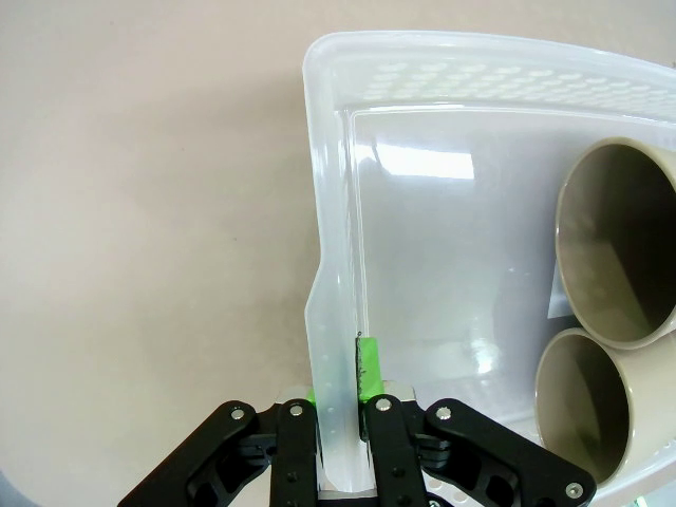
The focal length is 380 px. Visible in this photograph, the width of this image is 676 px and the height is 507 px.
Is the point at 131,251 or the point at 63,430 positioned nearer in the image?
the point at 131,251

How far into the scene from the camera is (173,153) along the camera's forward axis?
178 mm

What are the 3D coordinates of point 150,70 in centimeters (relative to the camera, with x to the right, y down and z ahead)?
(-9.7, -9.7, 16.5)

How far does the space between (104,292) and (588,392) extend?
0.28m

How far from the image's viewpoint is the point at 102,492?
27.0cm

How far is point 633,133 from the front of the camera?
0.16 m

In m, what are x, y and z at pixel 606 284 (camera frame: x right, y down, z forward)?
(0.137, 0.013, 0.161)

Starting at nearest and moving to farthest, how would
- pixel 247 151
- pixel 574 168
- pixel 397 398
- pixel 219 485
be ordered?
pixel 219 485
pixel 397 398
pixel 574 168
pixel 247 151

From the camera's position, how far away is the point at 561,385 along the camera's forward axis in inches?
6.74

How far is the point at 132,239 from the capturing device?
192 millimetres

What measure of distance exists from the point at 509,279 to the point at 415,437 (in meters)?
0.12

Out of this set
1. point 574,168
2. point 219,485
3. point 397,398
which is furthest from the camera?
point 574,168

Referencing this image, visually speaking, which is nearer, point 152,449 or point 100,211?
point 100,211

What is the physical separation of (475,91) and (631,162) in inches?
3.23

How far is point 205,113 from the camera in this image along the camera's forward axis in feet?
0.56

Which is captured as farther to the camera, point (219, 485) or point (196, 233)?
point (196, 233)

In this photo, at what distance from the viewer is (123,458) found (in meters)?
0.25

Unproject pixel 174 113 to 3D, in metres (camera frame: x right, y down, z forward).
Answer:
(-0.082, -0.073, 0.171)

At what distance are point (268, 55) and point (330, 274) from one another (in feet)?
0.39

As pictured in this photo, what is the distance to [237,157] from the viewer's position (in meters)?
0.18

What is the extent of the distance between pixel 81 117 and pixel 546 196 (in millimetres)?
252

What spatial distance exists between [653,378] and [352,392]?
0.13m

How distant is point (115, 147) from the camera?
17.7cm
